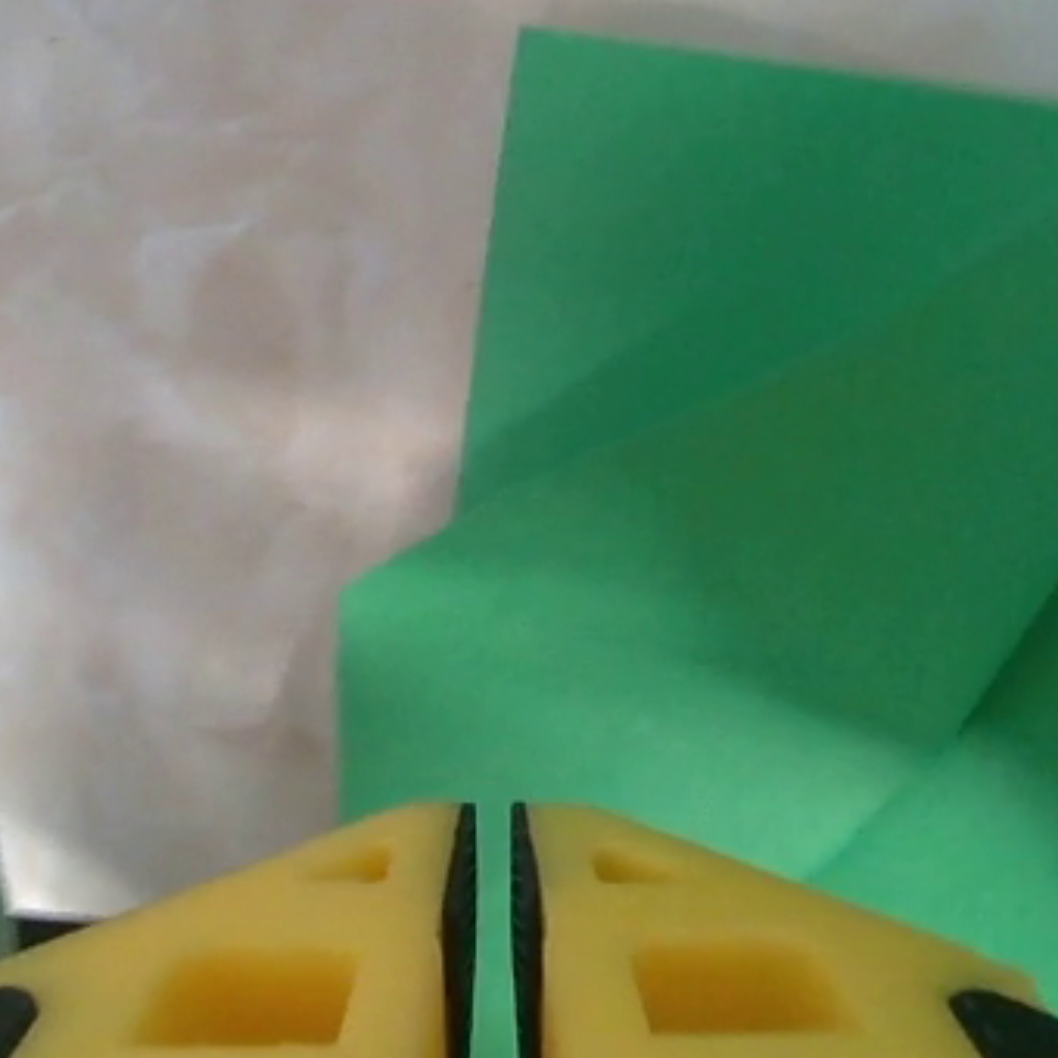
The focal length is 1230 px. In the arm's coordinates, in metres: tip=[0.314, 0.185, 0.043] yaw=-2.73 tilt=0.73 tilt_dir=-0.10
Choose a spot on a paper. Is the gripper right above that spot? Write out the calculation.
Paper: at (897, 574)
Where the gripper would land: (698, 731)
Offset right in the picture ≈ 0.019 m
Offset up in the picture ≈ 0.018 m
Picture right, in the arm's axes = (cos(yaw), sin(yaw)) = (cos(-2.73), sin(-2.73)) = (-0.916, -0.400)
Picture up, in the arm's axes = (-sin(yaw), cos(yaw)) = (0.400, -0.916)
Move = offset right × picture right + offset up × picture up = 0.019 × (-0.916, -0.400) + 0.018 × (0.400, -0.916) = (-0.010, -0.024) m
New position = tip + move = (0.314, 0.185) + (-0.010, -0.024) = (0.304, 0.161) m
Length of the move = √((-0.010)² + (-0.024)²) = 0.026 m
Lined up (within 0.02 m)? 0.026 ≥ 0.02, so no
